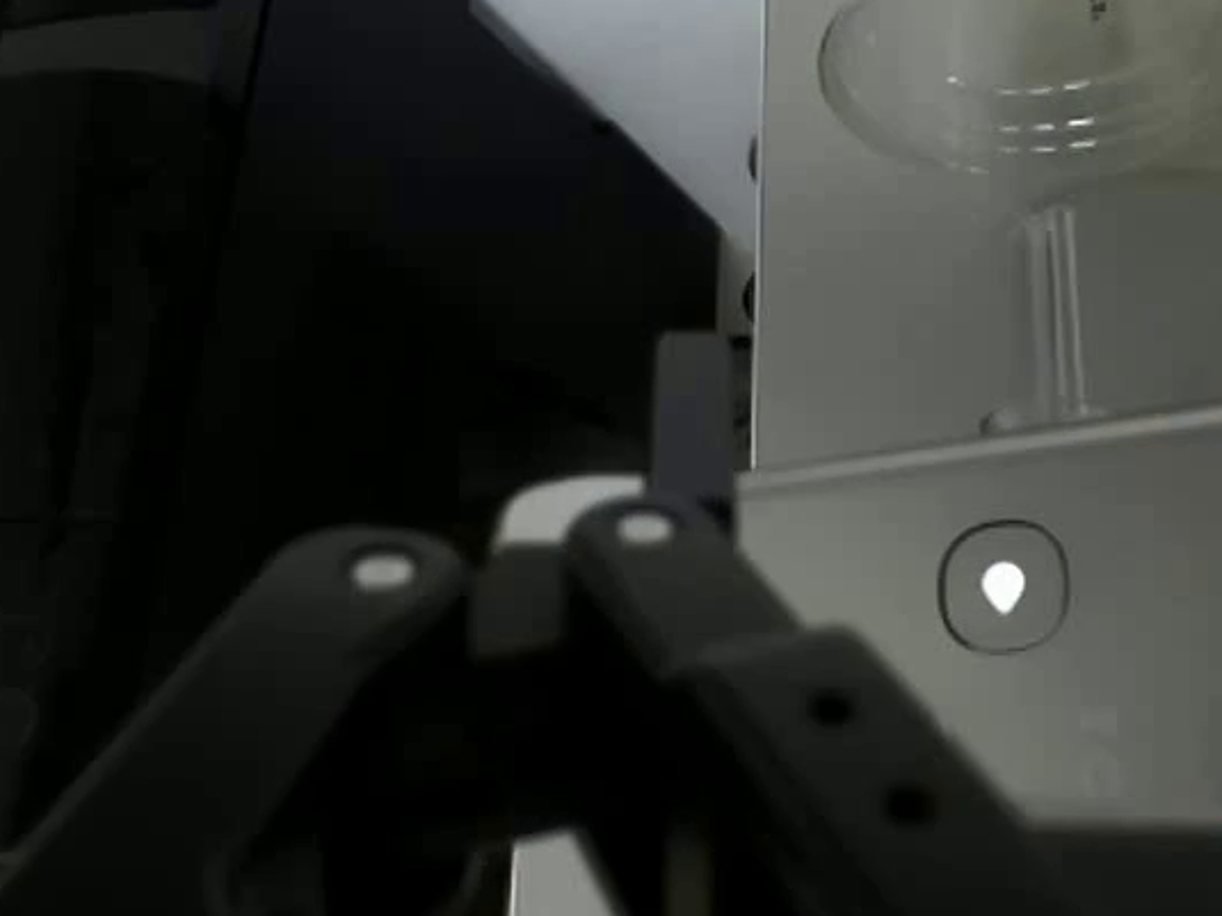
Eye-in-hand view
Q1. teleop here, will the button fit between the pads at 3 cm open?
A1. yes

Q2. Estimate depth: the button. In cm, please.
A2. 26.6

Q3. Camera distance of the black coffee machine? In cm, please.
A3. 44.2

